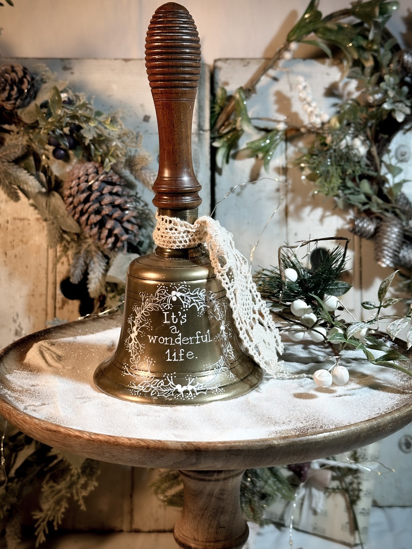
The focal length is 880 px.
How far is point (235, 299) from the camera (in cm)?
53.4
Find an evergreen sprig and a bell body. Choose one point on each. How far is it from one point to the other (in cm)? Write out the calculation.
Evergreen sprig: pixel (305, 280), depth ≈ 59.8 cm
Bell body: pixel (177, 336), depth ≈ 51.7 cm
Gap in the image plane ≈ 9.1 cm
Depth gap = 59.8 - 51.7 = 8.1 cm
Straight-line distance = sqrt(gap in the image plane^2 + depth gap^2) = sqrt(9.1^2 + 8.1^2) = 12.2 cm
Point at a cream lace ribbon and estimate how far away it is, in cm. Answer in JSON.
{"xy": [231, 281], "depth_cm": 53.0}
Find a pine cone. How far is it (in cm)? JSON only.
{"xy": [101, 206], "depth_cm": 69.2}
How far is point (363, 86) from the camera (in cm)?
74.9
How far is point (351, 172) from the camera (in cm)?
74.1
